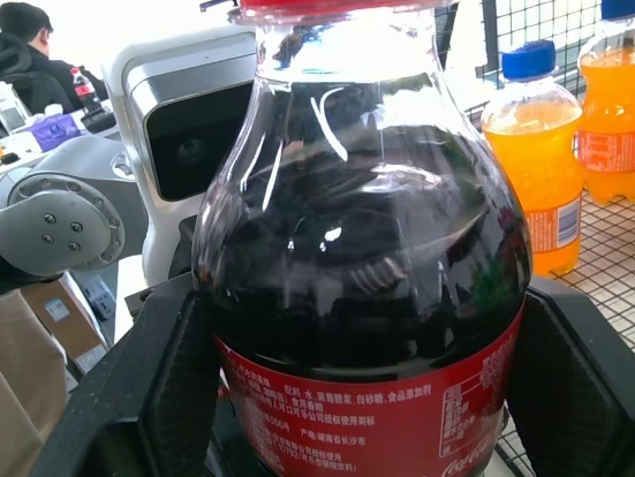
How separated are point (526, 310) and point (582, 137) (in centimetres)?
36.2

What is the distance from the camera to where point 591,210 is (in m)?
0.39

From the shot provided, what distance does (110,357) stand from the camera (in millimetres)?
64

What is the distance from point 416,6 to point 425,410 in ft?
0.18

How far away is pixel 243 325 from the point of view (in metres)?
0.07

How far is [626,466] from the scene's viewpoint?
5.8cm

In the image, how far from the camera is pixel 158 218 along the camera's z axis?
14.8 centimetres

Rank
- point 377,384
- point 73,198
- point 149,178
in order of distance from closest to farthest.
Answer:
1. point 377,384
2. point 149,178
3. point 73,198

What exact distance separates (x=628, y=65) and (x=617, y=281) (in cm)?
15.5

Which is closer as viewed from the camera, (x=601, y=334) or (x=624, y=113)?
(x=601, y=334)

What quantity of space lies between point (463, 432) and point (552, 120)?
25.5 centimetres

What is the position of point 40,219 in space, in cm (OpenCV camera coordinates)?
(-12.9, -0.9, 21.2)

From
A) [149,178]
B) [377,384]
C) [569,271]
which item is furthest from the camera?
[569,271]

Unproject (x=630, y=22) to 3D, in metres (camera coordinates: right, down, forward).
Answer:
(0.225, -0.155, 0.329)

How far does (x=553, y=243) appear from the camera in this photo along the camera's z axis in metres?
0.30

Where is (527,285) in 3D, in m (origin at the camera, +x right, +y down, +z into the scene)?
(0.033, 0.007, 0.072)

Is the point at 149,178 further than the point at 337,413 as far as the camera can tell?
Yes

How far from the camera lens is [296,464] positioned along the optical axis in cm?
7.5

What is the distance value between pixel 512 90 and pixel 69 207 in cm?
25.4

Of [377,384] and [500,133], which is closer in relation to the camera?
[377,384]

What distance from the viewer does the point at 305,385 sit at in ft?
0.21

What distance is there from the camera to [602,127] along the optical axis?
0.35m
